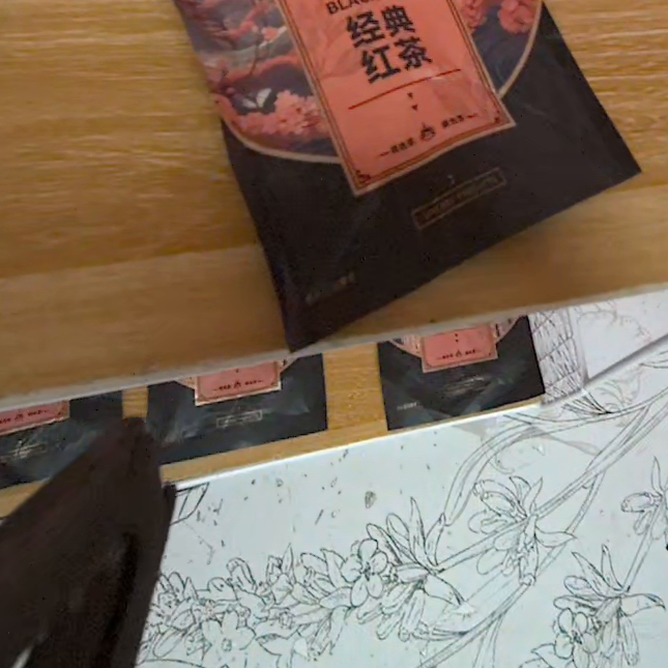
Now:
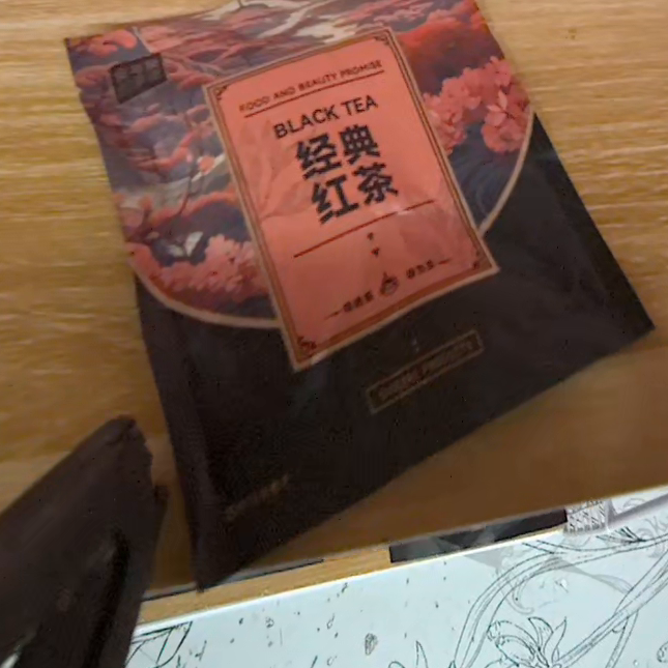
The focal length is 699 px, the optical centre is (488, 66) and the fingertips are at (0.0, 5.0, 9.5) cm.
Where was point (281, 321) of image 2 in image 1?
[342, 159]
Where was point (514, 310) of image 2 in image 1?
[528, 154]
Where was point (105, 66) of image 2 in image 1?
out of view
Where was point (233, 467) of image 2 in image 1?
[309, 267]
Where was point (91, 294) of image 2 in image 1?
[180, 138]
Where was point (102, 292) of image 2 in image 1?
[188, 136]
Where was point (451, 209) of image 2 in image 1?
[474, 76]
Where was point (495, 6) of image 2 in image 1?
out of view
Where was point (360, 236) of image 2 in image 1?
[402, 94]
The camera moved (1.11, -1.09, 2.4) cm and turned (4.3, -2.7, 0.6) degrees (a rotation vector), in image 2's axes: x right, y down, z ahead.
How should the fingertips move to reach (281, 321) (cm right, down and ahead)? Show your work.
Same point in image 1: (342, 159)
Lens distortion: small
Without the rotation = (342, 159) rotated by (-4.3, 2.7, -0.6) degrees = (376, 213)
Disparity in y = 213 - 321 = -108 px
Pixels from centre = 213 - 66 = 147 px
Depth = (focal length · move down - pixels from centre · move ahead) / disparity = (699 · (-1.09) - 147 · 2.4) / (-108) = (-761.91 - 352.8) / (-108) = -1114.71 / (-108) = 10.3 cm
Right of the camera ≈ -3.1 cm
Down from the camera ≈ 3.6 cm
From the fingertips = (right, down, depth) - fingertips = (-3.1, 3.6, 10.3) - (0.0, 5.0, 9.5) = (-3.1, -1.4, 0.8) cm
Between the fingers? maybe
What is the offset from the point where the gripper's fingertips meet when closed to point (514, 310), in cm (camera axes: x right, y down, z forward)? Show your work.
Same point in image 1: (528, 154)
Lens distortion: small
Without the rotation = (528, 154) rotated by (-4.3, 2.7, -0.6) degrees = (563, 208)
Disparity in y = 208 - 310 = -102 px
Pixels from centre = 208 - 66 = 142 px
Depth = (focal length · move down - pixels from centre · move ahead) / disparity = (699 · (-1.09) - 142 · 2.4) / (-102) = (-761.91 - 340.8) / (-102) = -1102.71 / (-102) = 10.8 cm
Right of the camera ≈ 0.4 cm
Down from the camera ≈ 3.5 cm
From the fingertips = (right, down, depth) - fingertips = (0.4, 3.5, 10.8) - (0.0, 5.0, 9.5) = (0.4, -1.5, 1.3) cm
Between the fingers? no
